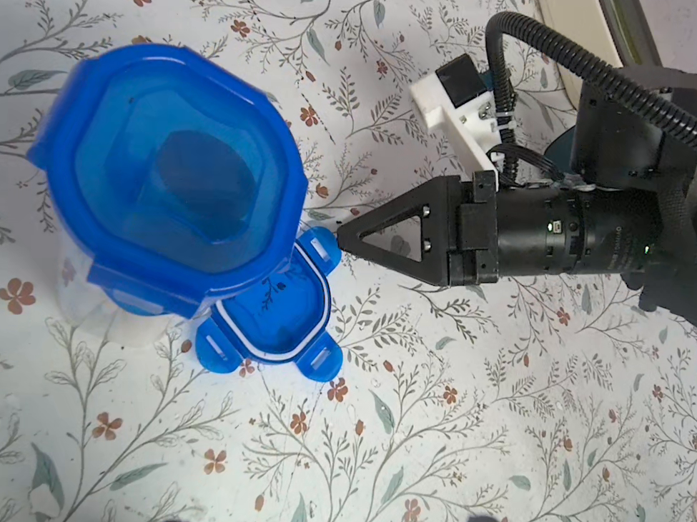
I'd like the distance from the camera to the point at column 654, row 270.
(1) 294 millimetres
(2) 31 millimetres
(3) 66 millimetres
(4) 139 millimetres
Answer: (1) 294 millimetres
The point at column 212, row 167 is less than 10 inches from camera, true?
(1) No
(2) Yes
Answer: (2) Yes
